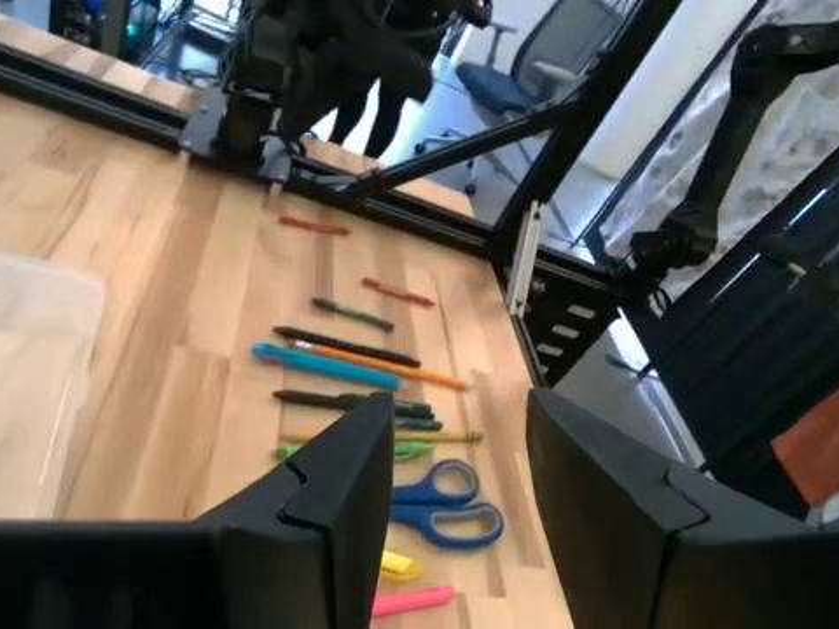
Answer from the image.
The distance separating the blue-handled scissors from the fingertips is 344 mm.
